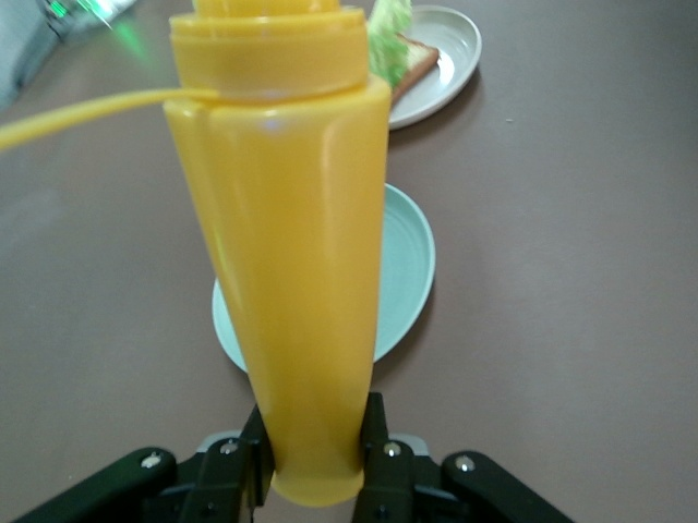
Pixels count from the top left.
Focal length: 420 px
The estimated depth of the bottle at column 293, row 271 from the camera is 8.7 cm.
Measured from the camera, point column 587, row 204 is 32.9 cm away.
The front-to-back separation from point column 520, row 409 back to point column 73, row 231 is 28.6 cm.
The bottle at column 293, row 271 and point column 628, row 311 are 27.6 cm apart.
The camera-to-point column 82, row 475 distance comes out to 35.4 cm.
